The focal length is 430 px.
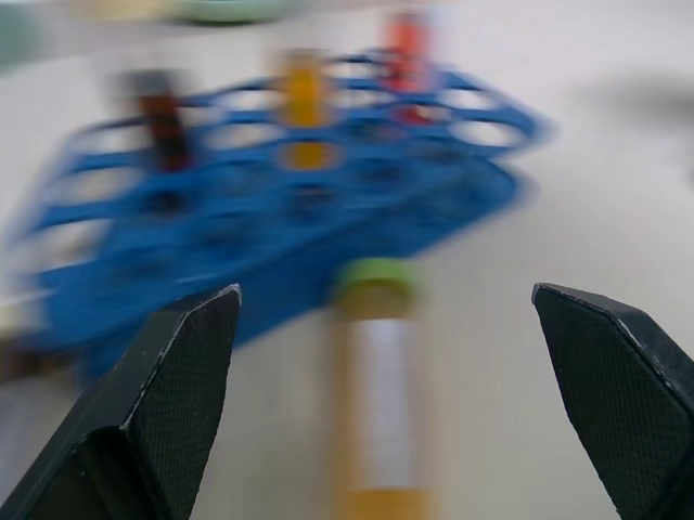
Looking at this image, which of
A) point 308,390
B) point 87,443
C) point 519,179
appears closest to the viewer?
point 87,443

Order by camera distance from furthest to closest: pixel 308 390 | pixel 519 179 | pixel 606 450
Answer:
1. pixel 519 179
2. pixel 308 390
3. pixel 606 450

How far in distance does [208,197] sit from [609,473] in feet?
0.56

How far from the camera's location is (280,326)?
0.19 meters

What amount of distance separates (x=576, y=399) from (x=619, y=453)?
15 mm

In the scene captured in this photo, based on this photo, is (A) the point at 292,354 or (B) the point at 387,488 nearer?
(B) the point at 387,488

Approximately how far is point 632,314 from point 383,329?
0.312 ft

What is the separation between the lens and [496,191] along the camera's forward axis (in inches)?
9.39

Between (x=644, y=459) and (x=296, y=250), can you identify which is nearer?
(x=644, y=459)

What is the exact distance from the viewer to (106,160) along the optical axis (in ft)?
0.65

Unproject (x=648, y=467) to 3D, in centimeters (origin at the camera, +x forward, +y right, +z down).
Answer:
(6.4, 4.6, 3.1)

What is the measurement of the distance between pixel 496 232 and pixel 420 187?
0.06 m

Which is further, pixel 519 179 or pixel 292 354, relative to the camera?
pixel 519 179

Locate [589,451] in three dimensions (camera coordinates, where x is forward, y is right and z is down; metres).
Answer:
(0.080, 0.046, 0.036)

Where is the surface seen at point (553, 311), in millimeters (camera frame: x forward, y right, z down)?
(94, 45, 11)

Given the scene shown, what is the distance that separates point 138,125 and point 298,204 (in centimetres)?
7.6

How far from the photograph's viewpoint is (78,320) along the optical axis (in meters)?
0.14

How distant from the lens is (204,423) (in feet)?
0.25

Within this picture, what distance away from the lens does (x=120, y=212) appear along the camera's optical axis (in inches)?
7.18

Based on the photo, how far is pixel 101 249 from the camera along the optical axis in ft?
0.55

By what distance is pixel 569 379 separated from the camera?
0.285 ft

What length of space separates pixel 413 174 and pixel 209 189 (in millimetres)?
94

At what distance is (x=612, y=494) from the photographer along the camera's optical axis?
0.07m
